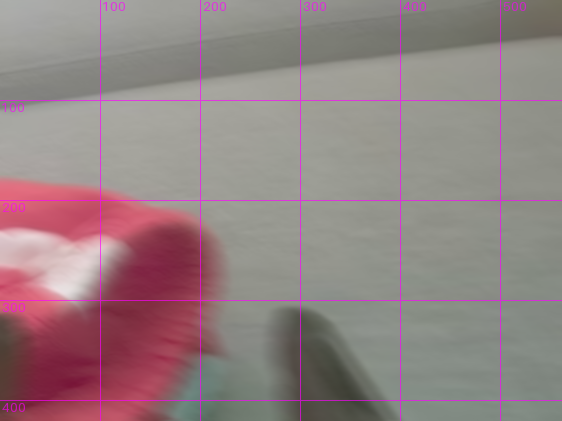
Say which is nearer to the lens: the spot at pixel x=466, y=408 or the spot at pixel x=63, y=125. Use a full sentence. The nearer to the camera, of the spot at pixel x=466, y=408 and the spot at pixel x=63, y=125, is the spot at pixel x=466, y=408.
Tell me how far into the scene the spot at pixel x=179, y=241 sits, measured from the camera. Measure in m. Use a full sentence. In camera coordinates, the spot at pixel x=179, y=241 has a depth of 0.146 m.
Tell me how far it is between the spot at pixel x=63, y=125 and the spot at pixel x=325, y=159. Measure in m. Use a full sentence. From the spot at pixel x=63, y=125 to the spot at pixel x=325, y=159 it is 0.135 m.
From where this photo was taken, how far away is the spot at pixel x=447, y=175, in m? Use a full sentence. From the lens, the spot at pixel x=447, y=175 is about 0.248 m away.
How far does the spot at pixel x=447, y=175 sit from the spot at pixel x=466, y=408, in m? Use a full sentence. distance from the spot at pixel x=466, y=408 to the spot at pixel x=447, y=175 is roughly 0.104 m
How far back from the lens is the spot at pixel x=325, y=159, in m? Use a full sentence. Measured from the camera, the spot at pixel x=325, y=159 is 0.260 m away.
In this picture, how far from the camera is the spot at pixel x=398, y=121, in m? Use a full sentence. In camera coordinates, the spot at pixel x=398, y=121 has a depth of 0.286 m.
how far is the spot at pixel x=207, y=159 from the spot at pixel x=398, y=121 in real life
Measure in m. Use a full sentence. The vector from the spot at pixel x=398, y=121 to the spot at pixel x=207, y=159 has a length of 0.080 m.
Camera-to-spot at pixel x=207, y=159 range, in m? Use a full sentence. In this image, the depth of the spot at pixel x=207, y=159 is roughly 0.264 m.
